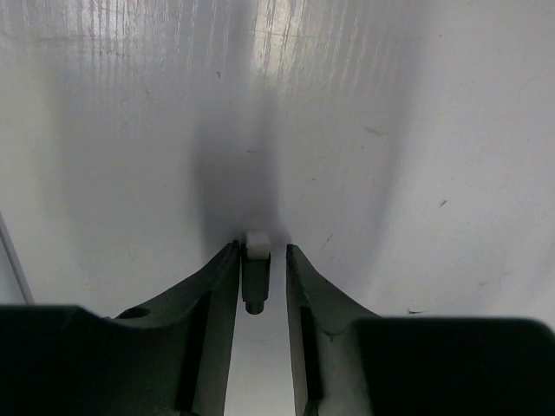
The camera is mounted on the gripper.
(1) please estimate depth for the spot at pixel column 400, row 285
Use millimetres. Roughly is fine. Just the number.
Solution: 178
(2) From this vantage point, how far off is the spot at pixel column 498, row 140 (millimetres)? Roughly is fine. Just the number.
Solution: 145
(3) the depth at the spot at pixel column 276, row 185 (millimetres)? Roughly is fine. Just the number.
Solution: 139
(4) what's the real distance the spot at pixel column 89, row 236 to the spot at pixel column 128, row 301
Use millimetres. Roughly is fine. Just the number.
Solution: 37
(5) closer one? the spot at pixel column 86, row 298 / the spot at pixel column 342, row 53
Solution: spot at pixel column 342, row 53
